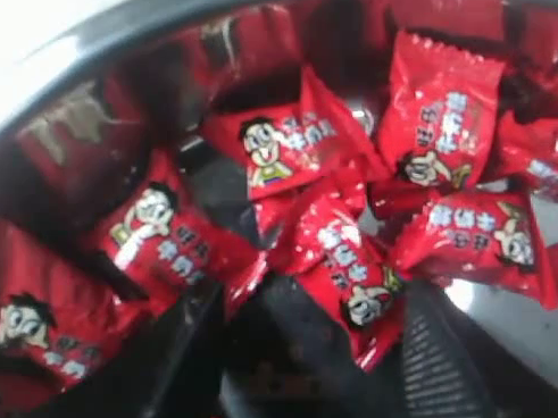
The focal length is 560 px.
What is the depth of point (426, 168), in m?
0.12
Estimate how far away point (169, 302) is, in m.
0.12
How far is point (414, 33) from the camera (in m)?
0.12
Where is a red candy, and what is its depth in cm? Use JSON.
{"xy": [476, 236], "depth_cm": 11.7}
